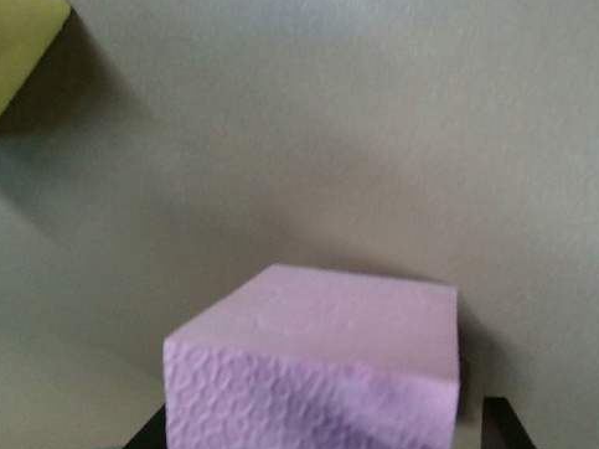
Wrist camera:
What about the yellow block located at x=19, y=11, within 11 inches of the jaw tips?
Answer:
Yep.
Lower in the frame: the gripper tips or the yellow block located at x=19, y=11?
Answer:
In the frame, the gripper tips appear lower than the yellow block located at x=19, y=11.
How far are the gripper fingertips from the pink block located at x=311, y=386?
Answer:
Something like 80 millimeters.
